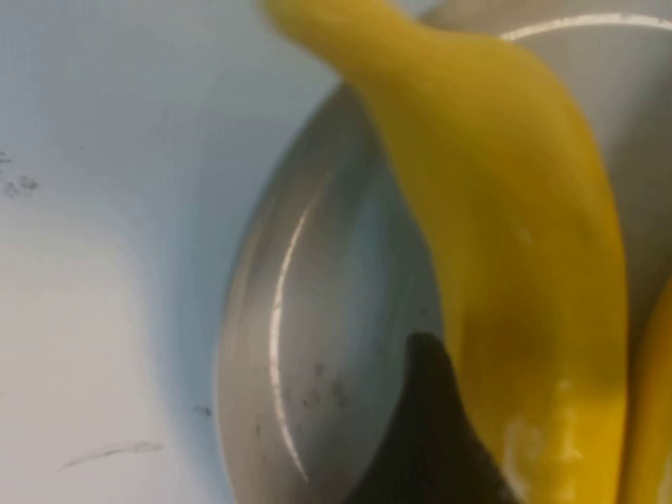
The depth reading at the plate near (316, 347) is 0.161 meters.
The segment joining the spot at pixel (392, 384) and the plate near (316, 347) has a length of 0.023 meters.
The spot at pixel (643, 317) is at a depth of 0.169 meters.
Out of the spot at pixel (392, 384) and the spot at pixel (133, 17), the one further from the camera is the spot at pixel (392, 384).
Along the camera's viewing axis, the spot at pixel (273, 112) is 0.149 meters out.
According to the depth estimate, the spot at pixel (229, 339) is 0.157 meters from the camera.
